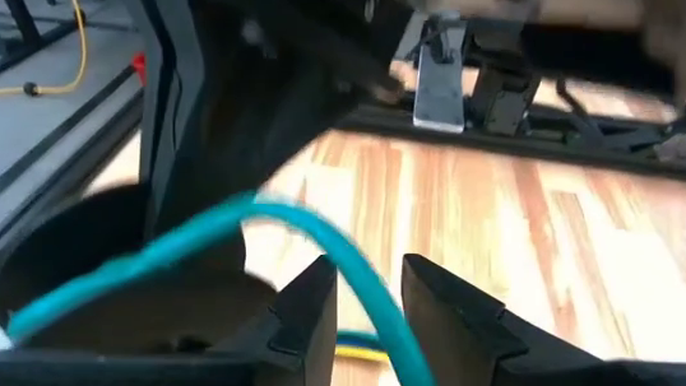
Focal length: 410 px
What margin of depth does the spot at pixel (286, 232) have over the spot at pixel (162, 116)?
1: 6 centimetres
2: 11 centimetres
3: 23 centimetres
4: 3 centimetres
3
Say how much deeper the spot at pixel (578, 287) sits than the spot at pixel (434, 347).
1: 60 centimetres
2: 24 centimetres
3: 38 centimetres
4: 96 centimetres
2
Less than 10 centimetres from the camera: is that where the spot at pixel (66, 184) is?
1: No
2: Yes
1
